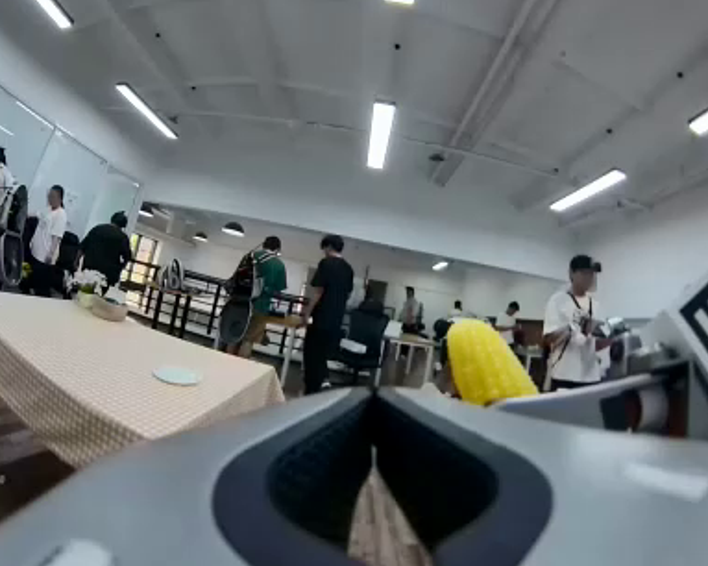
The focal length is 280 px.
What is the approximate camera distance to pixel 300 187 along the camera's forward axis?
4.383 meters

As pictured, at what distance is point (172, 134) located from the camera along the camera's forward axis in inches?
125.87

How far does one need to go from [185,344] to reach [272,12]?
3.148m

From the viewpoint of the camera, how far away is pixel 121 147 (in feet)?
11.336

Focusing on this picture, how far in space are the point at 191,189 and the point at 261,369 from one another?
4523 mm

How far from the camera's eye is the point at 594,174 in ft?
9.732

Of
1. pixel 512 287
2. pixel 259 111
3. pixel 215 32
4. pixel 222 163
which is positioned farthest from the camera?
pixel 512 287

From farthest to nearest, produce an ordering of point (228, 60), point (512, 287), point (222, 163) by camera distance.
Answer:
point (512, 287)
point (222, 163)
point (228, 60)

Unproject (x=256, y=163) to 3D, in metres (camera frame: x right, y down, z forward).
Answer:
(-1.714, -2.030, 4.401)

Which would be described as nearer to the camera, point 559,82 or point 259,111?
point 559,82

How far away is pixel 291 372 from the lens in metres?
3.726

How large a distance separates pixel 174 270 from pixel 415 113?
379.3cm

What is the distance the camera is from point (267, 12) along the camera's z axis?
6.639ft

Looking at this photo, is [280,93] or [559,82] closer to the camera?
[559,82]

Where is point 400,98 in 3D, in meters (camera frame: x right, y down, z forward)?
(0.570, -2.282, 2.988)

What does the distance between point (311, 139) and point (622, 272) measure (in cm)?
558.8

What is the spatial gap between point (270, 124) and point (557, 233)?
5.485 metres

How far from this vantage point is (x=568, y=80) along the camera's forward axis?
6.124 feet

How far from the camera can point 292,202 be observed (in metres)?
4.369

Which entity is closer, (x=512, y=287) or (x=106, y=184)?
(x=106, y=184)

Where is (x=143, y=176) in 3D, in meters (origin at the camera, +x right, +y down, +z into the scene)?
(-3.895, -1.842, 4.202)

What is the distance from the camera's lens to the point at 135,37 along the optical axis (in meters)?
2.053

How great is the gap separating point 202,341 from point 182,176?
2944mm
